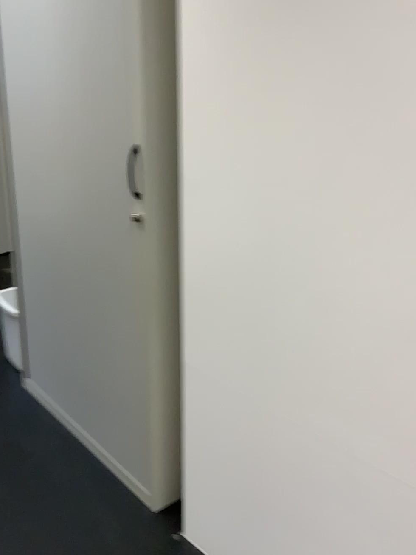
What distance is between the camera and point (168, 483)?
2.12m

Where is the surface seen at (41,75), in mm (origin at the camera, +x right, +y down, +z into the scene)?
(-531, -641, 2121)

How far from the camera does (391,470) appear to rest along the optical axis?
4.65 ft

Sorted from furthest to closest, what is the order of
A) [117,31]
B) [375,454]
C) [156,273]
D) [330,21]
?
[156,273] > [117,31] > [375,454] > [330,21]

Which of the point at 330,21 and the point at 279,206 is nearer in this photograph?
the point at 330,21

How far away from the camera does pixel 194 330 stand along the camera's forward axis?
1.81 metres

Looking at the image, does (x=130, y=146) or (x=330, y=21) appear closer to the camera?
(x=330, y=21)

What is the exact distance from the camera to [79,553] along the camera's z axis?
79.3 inches

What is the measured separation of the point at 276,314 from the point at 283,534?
0.58m

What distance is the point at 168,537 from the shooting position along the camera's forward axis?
2.07m

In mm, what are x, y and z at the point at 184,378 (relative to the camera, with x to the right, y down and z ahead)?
(-64, 277, 1884)

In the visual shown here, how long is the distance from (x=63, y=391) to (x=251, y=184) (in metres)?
1.34

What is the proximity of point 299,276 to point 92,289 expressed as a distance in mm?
882

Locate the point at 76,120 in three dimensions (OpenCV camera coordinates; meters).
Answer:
(-0.39, -0.47, 2.00)

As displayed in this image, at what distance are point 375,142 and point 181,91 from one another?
0.55 meters

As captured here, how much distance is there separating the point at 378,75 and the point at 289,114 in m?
0.23

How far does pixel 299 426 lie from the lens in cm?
159

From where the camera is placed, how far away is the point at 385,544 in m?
1.48

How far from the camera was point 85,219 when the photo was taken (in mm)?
2084

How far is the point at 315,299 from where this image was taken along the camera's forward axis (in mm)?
1462

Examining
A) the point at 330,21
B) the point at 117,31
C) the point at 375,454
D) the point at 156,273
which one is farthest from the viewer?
the point at 156,273

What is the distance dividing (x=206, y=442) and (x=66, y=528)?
0.58m
